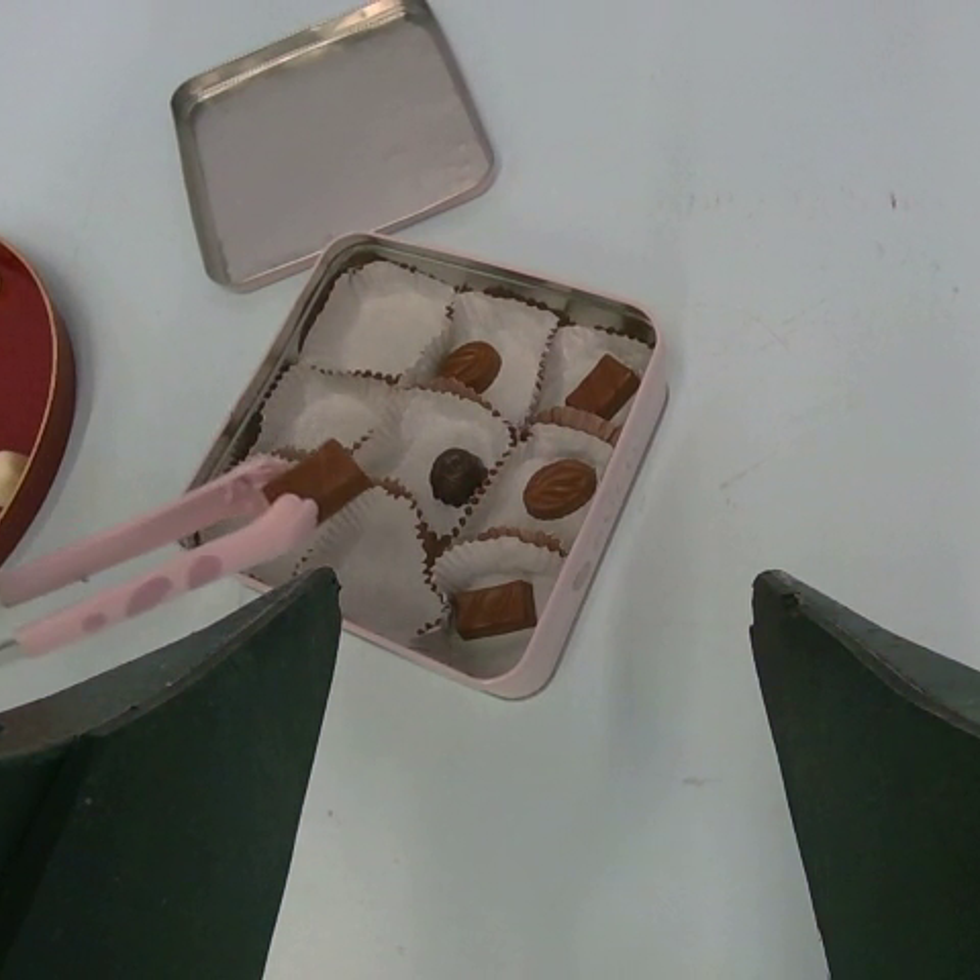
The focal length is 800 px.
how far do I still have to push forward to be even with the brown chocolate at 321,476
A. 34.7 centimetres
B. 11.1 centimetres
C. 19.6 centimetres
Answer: B
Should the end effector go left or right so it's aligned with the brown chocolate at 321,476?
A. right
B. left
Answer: B
